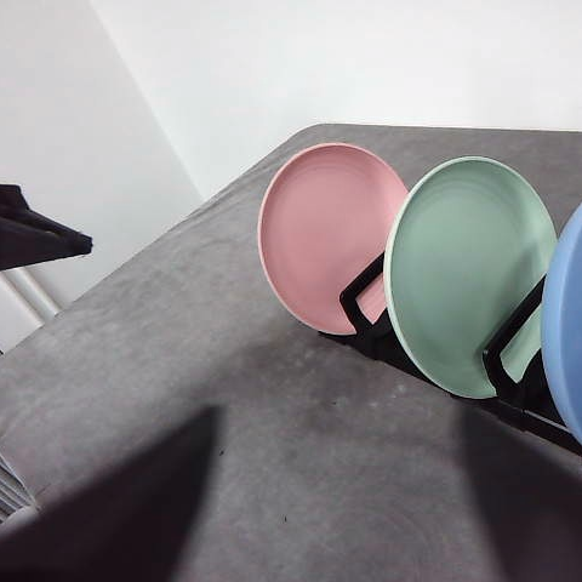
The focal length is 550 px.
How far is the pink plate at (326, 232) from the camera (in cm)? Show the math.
True size: about 19.2 cm
Edges: (291, 313), (353, 146)
Apparent size = sqrt((353 - 291)^2 + (313 - 146)^2) = 178 px
Distance from the camera = focal length * true size / apparent size = 550 * 19.2 / 178 = 59.3 cm
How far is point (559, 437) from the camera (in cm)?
42.6
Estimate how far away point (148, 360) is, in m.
0.705
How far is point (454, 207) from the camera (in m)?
0.456
